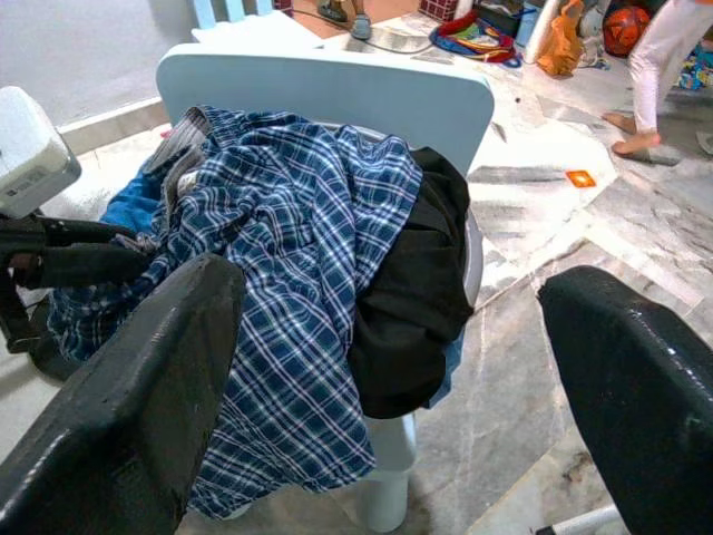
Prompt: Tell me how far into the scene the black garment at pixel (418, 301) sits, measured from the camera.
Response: The black garment at pixel (418, 301) appears at a camera distance of 282 mm.

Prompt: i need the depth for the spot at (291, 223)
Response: The range from the camera to the spot at (291, 223) is 329 mm.

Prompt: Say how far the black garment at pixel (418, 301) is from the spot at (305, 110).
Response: The black garment at pixel (418, 301) and the spot at (305, 110) sit about 299 mm from each other.

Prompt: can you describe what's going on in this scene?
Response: a pile of clothes, including a plaid piece and a black one, sits on a light blue plastic chair in a room with a marble-look floor. two dark gripper fingers reach in from the bottom of the view. in the background there are people's bare legs or feet, a ball and some colourful bits and pieces along the far side.

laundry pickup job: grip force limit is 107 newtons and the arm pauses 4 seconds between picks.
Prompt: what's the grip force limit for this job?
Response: the grip force limit is 107 newtons.

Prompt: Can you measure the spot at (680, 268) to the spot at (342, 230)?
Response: The distance from the spot at (680, 268) to the spot at (342, 230) is 1179 mm.

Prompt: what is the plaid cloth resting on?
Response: it's draped over a pale blue plastic chair.

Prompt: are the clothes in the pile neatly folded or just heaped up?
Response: loosely heaped up

